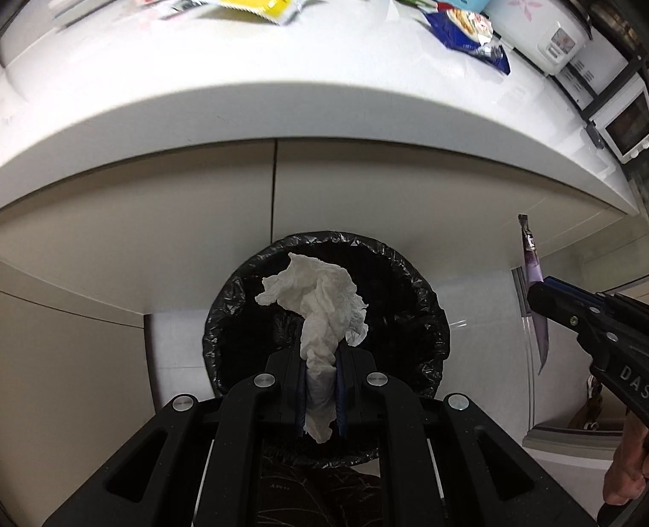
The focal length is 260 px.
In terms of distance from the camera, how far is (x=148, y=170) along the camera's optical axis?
0.480 feet

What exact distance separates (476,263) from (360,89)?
73.7 centimetres

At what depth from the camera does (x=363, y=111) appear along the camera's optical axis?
0.118 m

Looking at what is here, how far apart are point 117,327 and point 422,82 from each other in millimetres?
771

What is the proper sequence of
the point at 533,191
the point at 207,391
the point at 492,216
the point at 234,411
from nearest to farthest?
the point at 234,411 < the point at 533,191 < the point at 492,216 < the point at 207,391

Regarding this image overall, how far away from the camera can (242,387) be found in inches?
2.80

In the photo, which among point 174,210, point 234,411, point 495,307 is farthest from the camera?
point 495,307

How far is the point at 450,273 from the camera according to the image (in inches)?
30.47

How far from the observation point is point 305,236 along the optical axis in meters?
0.301

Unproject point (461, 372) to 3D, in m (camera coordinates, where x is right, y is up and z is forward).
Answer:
(0.598, -0.469, 0.961)

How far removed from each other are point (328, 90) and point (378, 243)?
0.231 m

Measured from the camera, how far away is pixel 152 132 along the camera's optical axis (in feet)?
0.323

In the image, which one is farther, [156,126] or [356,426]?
[156,126]

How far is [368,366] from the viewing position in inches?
3.42

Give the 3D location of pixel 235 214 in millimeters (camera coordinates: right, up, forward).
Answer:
(-85, 48, 238)

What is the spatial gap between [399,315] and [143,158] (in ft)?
1.133

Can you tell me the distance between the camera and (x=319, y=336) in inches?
3.81

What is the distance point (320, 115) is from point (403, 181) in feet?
0.437

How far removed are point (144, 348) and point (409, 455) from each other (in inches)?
34.48

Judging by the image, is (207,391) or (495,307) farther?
(495,307)

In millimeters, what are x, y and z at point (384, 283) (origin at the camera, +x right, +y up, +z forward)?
(82, -28, 354)

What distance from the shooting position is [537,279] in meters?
0.124

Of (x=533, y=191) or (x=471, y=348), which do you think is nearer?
(x=533, y=191)
